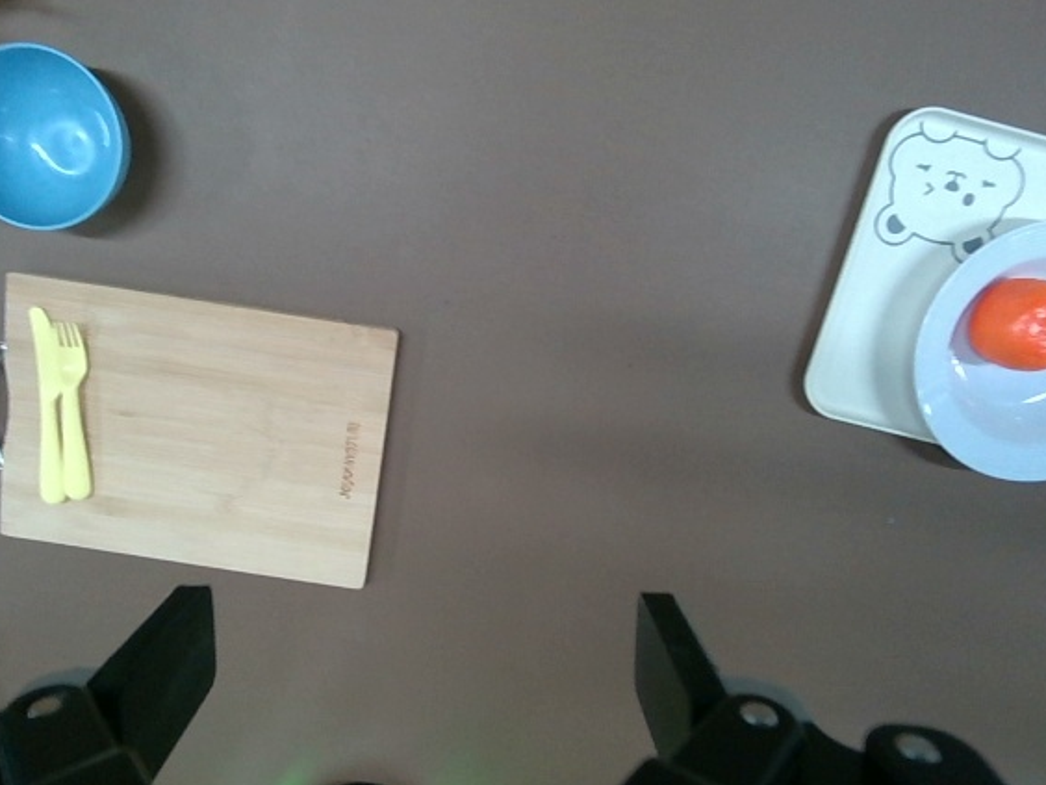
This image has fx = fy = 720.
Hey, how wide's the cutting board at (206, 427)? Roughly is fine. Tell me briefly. About 13 in, judging by the image.
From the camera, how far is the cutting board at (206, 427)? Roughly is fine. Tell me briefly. 24 in.
